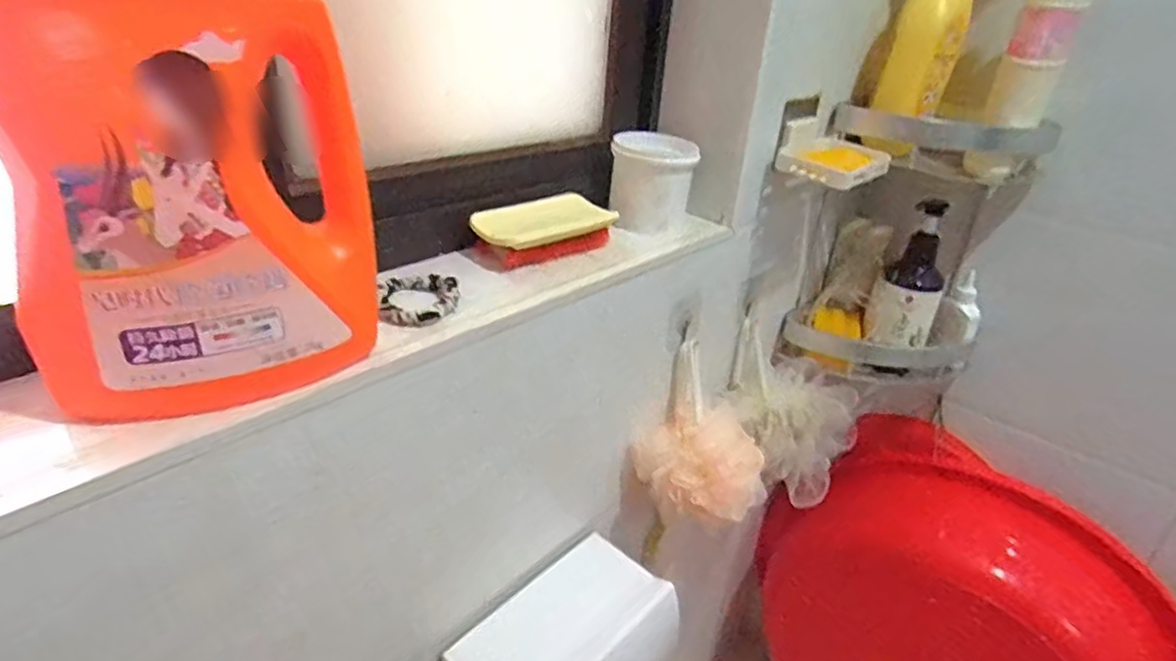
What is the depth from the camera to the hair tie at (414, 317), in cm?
47.9
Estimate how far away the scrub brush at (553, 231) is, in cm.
59.3
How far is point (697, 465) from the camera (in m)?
0.671
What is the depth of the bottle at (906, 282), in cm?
86.5
